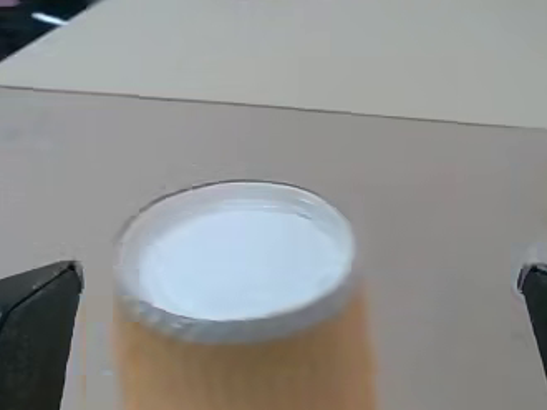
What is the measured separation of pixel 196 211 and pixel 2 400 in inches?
3.56

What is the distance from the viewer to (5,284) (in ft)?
0.274

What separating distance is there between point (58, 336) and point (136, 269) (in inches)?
2.17

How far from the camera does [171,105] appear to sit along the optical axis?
448 mm

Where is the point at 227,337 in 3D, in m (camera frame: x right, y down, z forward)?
(-0.009, 0.028, 0.136)

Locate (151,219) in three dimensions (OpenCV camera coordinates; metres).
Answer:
(-0.029, 0.003, 0.157)

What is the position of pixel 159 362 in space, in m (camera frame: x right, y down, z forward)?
(-0.026, 0.035, 0.147)

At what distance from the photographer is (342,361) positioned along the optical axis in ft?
0.506

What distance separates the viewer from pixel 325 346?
5.76 inches

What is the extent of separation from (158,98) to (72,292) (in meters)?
0.374

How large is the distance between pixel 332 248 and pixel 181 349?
3.9 cm

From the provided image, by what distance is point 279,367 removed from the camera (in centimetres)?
14.2

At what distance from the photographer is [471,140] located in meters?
0.379

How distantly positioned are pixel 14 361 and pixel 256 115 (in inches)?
14.21

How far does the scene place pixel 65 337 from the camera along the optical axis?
0.093m

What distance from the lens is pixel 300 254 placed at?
0.477ft

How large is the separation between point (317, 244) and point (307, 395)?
0.117 ft

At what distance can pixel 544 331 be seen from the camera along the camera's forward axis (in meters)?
0.098
